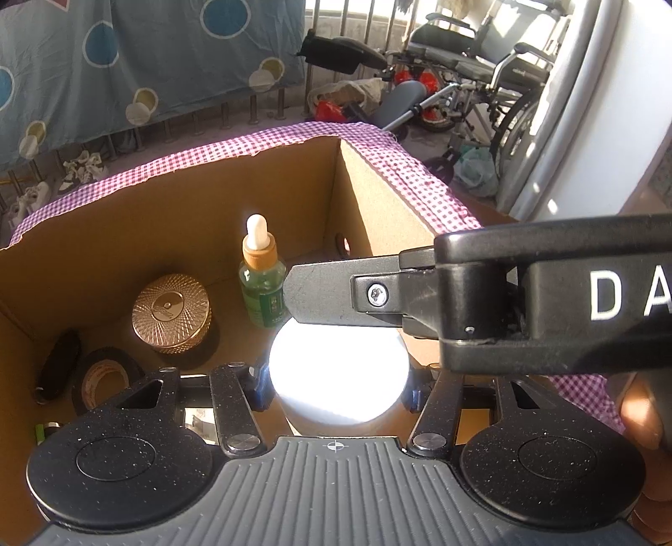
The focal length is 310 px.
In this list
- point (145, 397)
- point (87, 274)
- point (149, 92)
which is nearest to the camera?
point (145, 397)

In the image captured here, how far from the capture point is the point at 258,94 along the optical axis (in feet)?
4.037

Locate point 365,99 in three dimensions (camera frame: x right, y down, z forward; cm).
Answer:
(11.8, -74.8, 117.8)

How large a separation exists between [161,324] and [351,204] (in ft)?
0.473

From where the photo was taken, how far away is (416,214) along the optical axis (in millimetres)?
155

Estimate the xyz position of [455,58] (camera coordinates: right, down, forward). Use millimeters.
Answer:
(415, -768, 852)

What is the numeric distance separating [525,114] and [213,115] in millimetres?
1295

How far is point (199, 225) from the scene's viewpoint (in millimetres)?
191

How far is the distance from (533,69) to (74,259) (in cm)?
130.3

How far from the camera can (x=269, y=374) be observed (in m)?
0.101

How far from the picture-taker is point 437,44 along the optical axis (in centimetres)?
101.2

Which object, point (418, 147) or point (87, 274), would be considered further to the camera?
point (418, 147)

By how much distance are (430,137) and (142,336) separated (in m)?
1.533

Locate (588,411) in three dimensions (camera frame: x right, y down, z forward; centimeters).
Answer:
(22.4, 12.0, 19.5)

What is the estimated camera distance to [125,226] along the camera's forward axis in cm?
16.2

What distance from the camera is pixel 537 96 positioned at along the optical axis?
829 mm

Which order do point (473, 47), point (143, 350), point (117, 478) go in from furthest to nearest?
point (473, 47) > point (143, 350) > point (117, 478)

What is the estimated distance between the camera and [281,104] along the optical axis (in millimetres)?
1319

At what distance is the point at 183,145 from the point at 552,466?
1.461m

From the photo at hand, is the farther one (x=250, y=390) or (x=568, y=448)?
(x=250, y=390)

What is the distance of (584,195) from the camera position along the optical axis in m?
0.734

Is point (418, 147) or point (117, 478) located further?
point (418, 147)

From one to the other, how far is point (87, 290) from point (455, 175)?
3.787ft
